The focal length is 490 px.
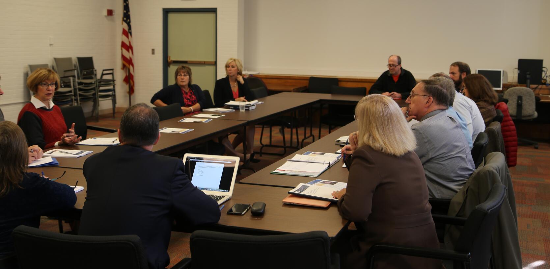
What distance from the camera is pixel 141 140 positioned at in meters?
1.97

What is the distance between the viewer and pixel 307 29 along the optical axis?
9328 millimetres

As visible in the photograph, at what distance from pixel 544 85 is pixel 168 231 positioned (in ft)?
24.9

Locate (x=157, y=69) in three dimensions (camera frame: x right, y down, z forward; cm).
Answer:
(-239, -133, 994)

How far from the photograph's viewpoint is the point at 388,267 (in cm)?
212

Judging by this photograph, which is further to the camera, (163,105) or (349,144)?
(163,105)

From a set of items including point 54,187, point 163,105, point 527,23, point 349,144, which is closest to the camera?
point 54,187

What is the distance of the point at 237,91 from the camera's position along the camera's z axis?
20.6 feet

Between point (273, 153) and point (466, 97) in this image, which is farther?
point (273, 153)

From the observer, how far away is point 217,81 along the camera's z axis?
623 cm

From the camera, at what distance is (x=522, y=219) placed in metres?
4.15

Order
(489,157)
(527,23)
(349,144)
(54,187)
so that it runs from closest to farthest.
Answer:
(54,187)
(489,157)
(349,144)
(527,23)

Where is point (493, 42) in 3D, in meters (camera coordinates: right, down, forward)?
(3.70, -1.57, 8.23)

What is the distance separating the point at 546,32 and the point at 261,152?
5231 millimetres

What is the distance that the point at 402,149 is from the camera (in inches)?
83.7

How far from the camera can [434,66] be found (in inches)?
339

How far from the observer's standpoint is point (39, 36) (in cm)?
796

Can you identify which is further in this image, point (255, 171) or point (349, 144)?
point (255, 171)

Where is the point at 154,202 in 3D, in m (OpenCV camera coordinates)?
(-0.46, 0.26, 1.88)

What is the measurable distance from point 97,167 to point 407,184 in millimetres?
1294

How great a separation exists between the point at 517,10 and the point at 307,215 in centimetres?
741

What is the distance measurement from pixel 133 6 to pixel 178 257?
7.67m

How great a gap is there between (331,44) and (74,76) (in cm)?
469
